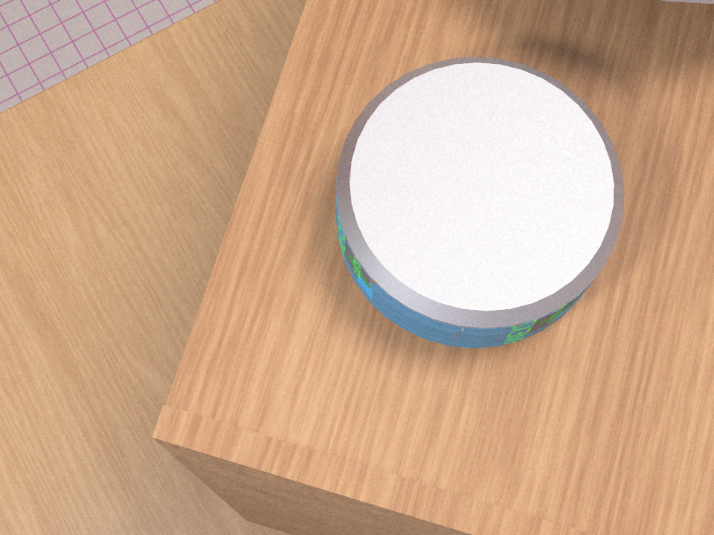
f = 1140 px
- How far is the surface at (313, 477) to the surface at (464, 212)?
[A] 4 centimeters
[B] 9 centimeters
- B
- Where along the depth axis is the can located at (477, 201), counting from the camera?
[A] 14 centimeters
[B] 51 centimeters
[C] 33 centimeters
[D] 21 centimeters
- C
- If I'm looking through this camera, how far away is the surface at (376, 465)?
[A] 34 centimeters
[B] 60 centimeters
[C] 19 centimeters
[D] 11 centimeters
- A
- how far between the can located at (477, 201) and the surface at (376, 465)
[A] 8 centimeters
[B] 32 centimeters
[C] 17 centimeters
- A
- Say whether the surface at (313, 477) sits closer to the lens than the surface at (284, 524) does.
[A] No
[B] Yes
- B
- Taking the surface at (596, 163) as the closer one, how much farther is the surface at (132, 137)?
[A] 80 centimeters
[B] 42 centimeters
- B
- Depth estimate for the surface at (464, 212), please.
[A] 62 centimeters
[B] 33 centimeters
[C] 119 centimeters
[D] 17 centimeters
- B
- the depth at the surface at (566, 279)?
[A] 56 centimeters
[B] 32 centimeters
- B
